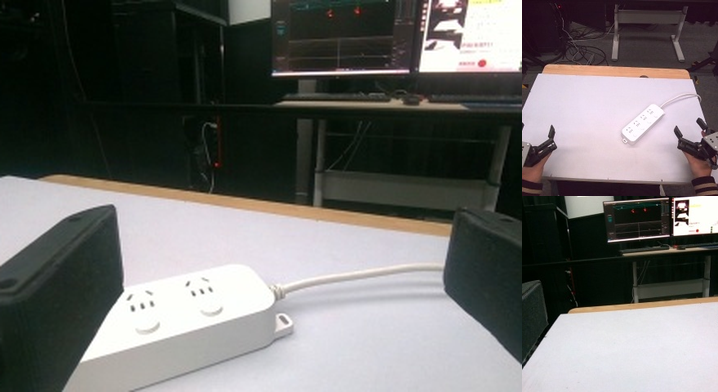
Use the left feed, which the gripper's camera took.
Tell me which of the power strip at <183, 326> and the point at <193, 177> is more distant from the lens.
The point at <193, 177> is further.
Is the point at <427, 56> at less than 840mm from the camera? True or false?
False
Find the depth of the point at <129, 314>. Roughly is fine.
23cm or so.
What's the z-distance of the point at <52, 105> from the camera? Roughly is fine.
I'd say 151cm.
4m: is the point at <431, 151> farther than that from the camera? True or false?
False
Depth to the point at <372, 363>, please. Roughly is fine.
It's about 24cm away.
